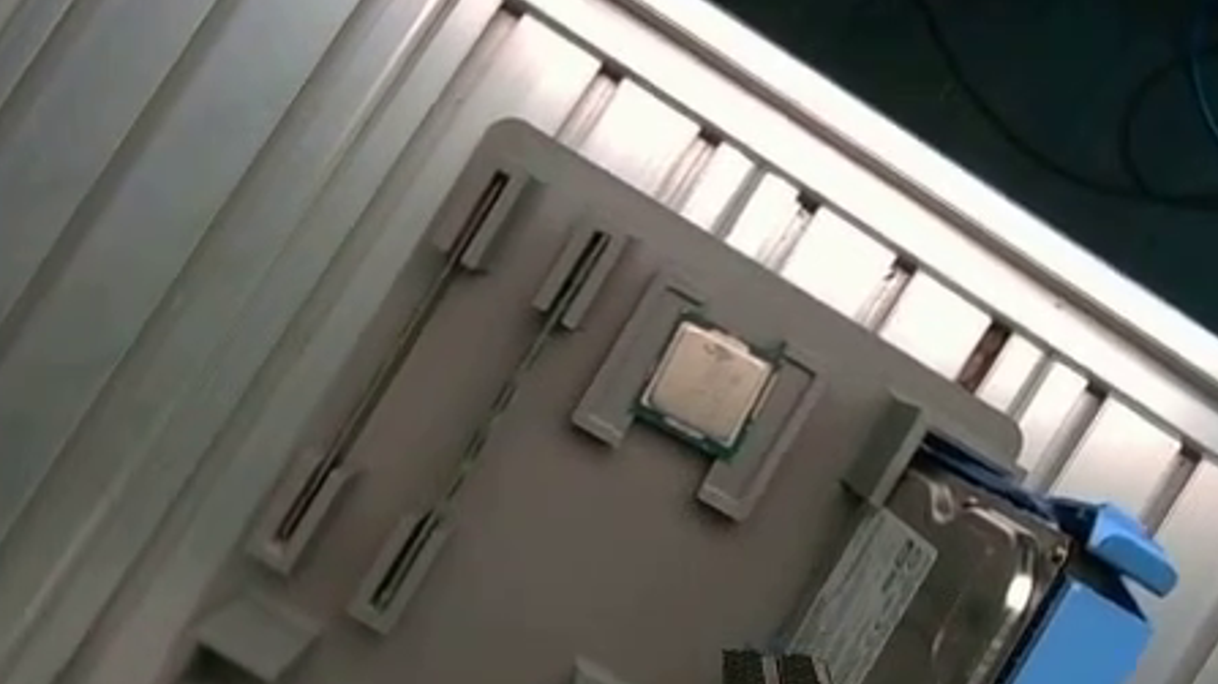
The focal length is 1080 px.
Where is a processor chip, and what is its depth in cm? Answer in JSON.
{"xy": [704, 393], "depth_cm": 34.4}
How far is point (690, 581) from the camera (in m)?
0.354
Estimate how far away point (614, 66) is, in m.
0.368
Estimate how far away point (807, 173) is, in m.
0.368
